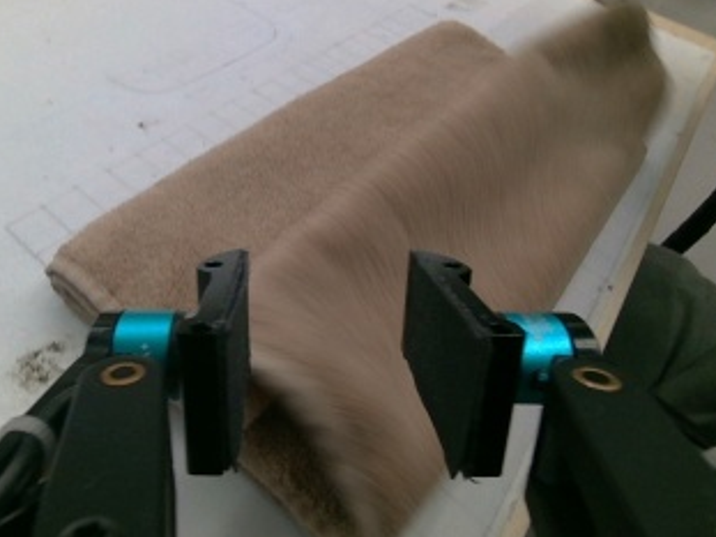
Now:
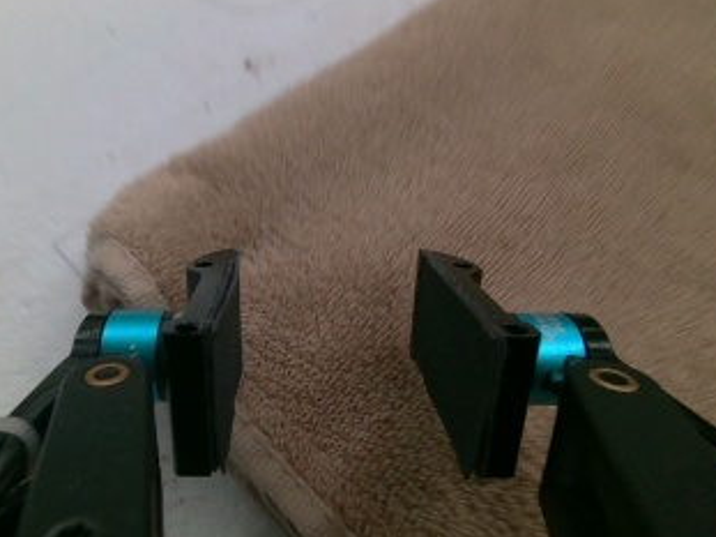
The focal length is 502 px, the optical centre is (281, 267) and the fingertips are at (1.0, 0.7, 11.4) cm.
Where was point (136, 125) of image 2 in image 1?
[64, 160]
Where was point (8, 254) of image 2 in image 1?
out of view
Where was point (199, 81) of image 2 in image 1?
[107, 134]
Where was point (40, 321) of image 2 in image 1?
out of view
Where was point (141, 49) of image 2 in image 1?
[70, 114]
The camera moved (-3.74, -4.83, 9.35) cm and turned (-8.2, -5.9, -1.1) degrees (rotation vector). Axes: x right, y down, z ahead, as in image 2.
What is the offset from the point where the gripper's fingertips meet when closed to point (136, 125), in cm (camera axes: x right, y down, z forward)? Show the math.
In image 1: (64, 160)
Lens distortion: small
Corrected for the turn = (64, 160) rotated by (8.2, 5.9, 1.1) degrees = (118, 84)
Shift in y = 84 - 125 = -41 px
Pixels from centre = 84 - 267 = -183 px
Depth = (focal length * move down - pixels from centre * move ahead) / shift = (502 * (-4.83) - (-183) * 9.35) / (-41) = (-2424.66 - (-1711.05)) / (-41) = -713.61 / (-41) = 17.4 cm
Right of the camera = (x - centre x) * depth / focal length = (136 - 281) * 17.4 / 502 = -5.0 cm
Down from the camera = (y - centre y) * depth / focal length = (125 - 267) * 17.4 / 502 = -4.9 cm
Offset = (right, down, depth) - fingertips = (-5.0, -4.9, 17.4) - (1.0, 0.7, 11.4) = (-6.0, -5.6, 6.0) cm
Between the fingers? no
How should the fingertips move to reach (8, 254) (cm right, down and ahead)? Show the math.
In image 1: out of view, so can't triangulate
Depth ≈ 14.2 cm
Right of the camera = (x - centre x) * depth / focal length = (8 - 281) * 14.2 / 502 = -7.7 cm
Down from the camera = (y - centre y) * depth / focal length = (254 - 267) * 14.2 / 502 = -0.4 cm
Offset = (right, down, depth) - fingertips = (-7.7, -0.4, 14.2) - (1.0, 0.7, 11.4) = (-8.7, -1.1, 2.8) cm
Between the fingers? no
